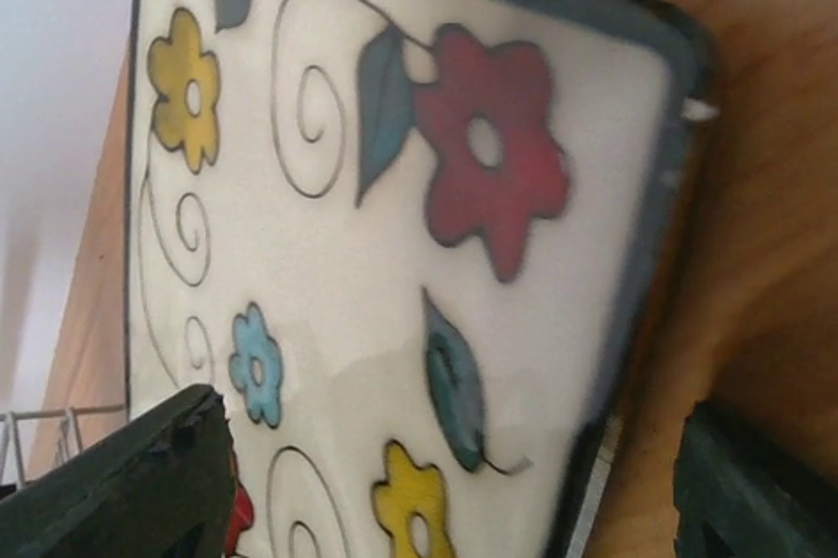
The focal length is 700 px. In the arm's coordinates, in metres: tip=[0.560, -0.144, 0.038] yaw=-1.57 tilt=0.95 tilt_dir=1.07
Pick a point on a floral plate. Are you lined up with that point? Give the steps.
Floral plate: at (411, 156)
Going straight down, the gripper lands at: (529, 402)
Gap right in the image ≈ -0.029 m
Gap up in the image ≈ 0.036 m
Image right, in the arm's axes = (cos(yaw), sin(yaw)) = (cos(-1.57), sin(-1.57)) = (0.001, -1.000)
Image up, in the arm's axes = (-sin(yaw), cos(yaw)) = (1.000, 0.001)
Move = gap right × image right + gap up × image up = -0.029 × (0.001, -1.000) + 0.036 × (1.000, 0.001) = (0.036, 0.029) m
Target = tip + move = (0.560, -0.144) + (0.036, 0.029) = (0.596, -0.115) m
Length of the move = √(0.036² + 0.029²) = 0.046 m
Lined up (within 0.02 m)? 0.046 ≥ 0.02, so no
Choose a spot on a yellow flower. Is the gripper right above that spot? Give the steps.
Yellow flower: at (183, 71)
Going straight down, the gripper lands at: (529, 402)
Gap right in the image ≈ -0.140 m
Gap up in the image ≈ 0.059 m
Image right, in the arm's axes = (cos(yaw), sin(yaw)) = (cos(-1.57), sin(-1.57)) = (0.001, -1.000)
Image up, in the arm's axes = (-sin(yaw), cos(yaw)) = (1.000, 0.001)
Move = gap right × image right + gap up × image up = -0.140 × (0.001, -1.000) + 0.059 × (1.000, 0.001) = (0.059, 0.140) m
Target = tip + move = (0.560, -0.144) + (0.059, 0.140) = (0.619, -0.004) m
Length of the move = √(0.059² + 0.140²) = 0.152 m
Lined up (within 0.02 m)? 0.152 ≥ 0.02, so no
